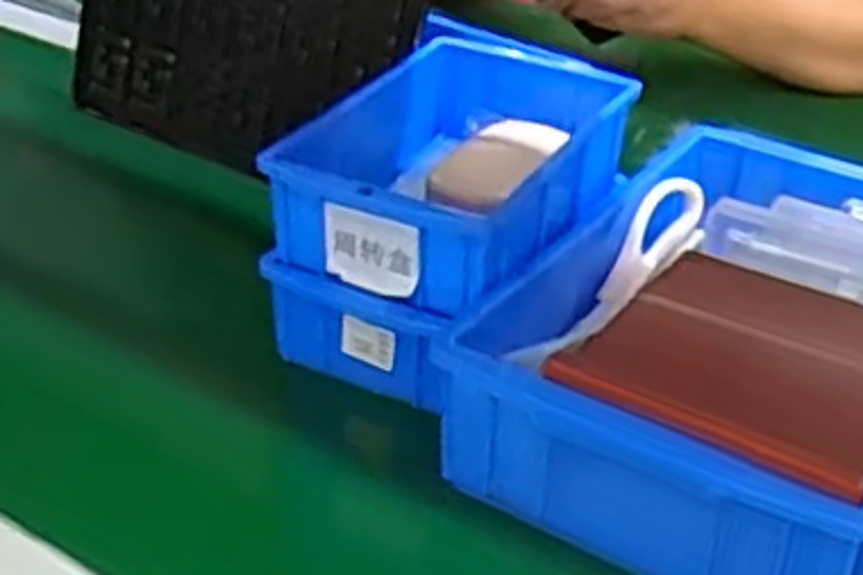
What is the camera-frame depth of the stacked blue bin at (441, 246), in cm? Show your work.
Opposite edges: (309, 271), (607, 71)
Physical size across the view: about 19.8 cm
Size in the image = sqrt((607 - 309)^2 + (271 - 71)^2) = 359 px
Focal length: about 1280 px
Distance = focal length * physical size / size in the image = 1280 * 19.8 / 359 = 70.6 cm
